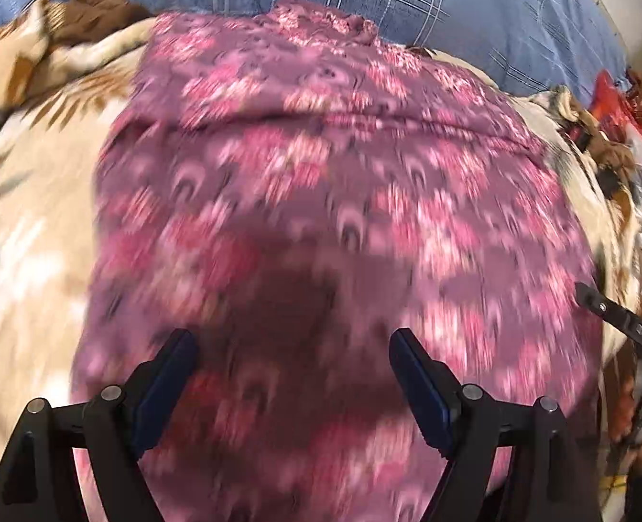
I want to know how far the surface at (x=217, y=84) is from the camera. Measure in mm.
Approximately 157 mm.
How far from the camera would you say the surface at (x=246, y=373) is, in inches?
The surface at (x=246, y=373) sits about 4 in away.
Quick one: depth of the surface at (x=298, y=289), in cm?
The surface at (x=298, y=289) sits about 12 cm away.
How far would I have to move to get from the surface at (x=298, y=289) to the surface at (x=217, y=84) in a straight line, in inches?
Straight line: 6 in.
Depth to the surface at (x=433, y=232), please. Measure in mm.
That's 156 mm.
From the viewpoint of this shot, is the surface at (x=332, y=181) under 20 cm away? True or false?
True
